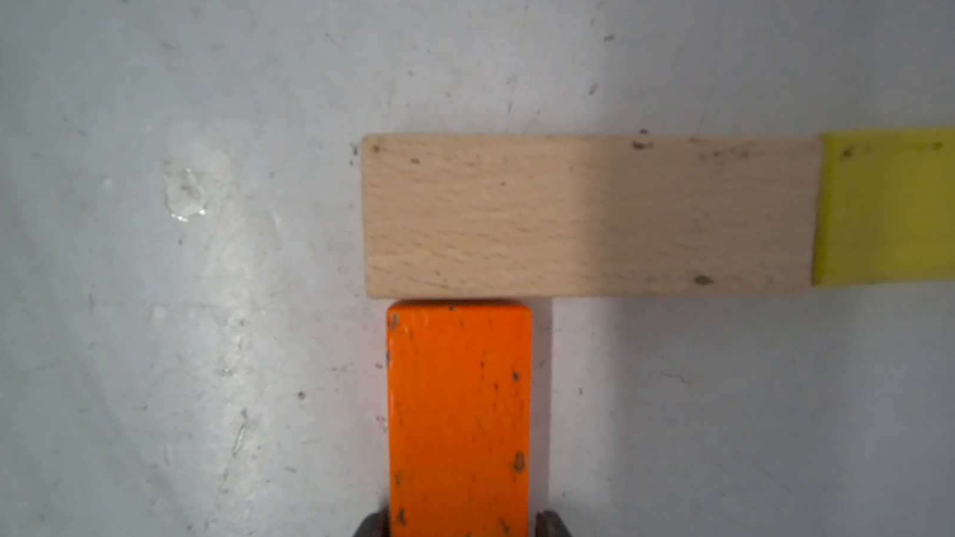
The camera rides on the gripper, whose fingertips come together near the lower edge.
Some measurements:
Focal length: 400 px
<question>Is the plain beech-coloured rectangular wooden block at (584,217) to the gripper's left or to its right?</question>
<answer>Right.</answer>
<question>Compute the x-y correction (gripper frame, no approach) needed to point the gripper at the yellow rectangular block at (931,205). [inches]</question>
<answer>3.6 in right; 2.7 in up.</answer>
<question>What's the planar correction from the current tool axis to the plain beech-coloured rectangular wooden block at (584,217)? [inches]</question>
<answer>0.9 in right; 2.7 in up.</answer>
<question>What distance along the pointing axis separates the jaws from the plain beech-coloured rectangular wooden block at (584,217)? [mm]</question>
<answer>12 mm.</answer>
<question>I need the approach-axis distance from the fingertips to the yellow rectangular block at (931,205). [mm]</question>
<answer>16 mm.</answer>
